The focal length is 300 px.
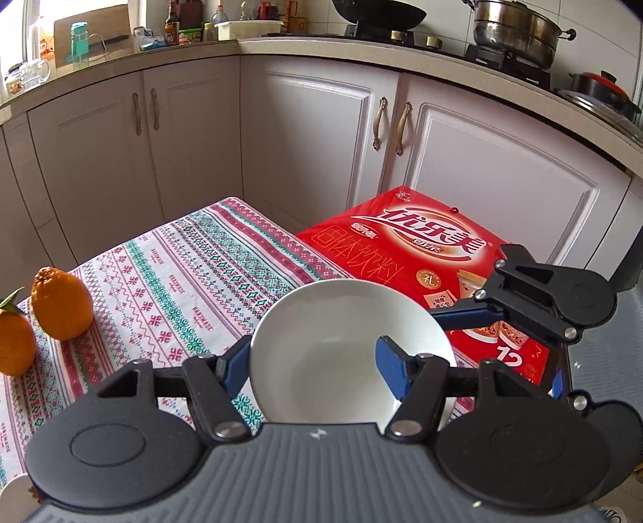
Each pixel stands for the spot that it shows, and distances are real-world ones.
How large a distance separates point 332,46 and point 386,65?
0.163m

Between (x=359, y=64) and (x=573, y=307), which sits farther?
(x=359, y=64)

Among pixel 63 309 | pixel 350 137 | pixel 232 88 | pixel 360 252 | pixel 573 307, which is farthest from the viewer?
pixel 232 88

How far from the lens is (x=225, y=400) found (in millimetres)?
71

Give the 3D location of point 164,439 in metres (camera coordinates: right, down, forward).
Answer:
(-0.034, 0.037, 0.051)

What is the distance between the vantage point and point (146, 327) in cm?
30.0

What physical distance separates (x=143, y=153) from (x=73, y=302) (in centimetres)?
76.3

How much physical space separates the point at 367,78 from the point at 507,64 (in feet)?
1.247

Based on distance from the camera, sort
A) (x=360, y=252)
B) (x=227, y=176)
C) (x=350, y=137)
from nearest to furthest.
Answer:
(x=360, y=252)
(x=350, y=137)
(x=227, y=176)

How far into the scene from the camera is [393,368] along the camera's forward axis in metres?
0.117

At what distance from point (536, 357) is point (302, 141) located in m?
0.856

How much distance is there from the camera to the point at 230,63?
0.844 meters

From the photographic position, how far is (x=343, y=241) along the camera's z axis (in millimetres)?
463

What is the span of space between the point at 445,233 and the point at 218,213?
1.323 ft

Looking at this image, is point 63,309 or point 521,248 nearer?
point 63,309

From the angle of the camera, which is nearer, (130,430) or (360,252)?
(130,430)

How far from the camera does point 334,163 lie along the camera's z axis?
2.793 ft

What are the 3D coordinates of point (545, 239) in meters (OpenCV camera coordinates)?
(0.528, -0.072, 0.545)

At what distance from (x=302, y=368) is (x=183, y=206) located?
1069 millimetres

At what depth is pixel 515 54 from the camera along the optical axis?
500 millimetres

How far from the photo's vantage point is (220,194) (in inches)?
45.98

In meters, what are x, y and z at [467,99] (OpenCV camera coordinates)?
(0.326, -0.372, 0.517)

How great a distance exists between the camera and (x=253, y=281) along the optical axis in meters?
0.375
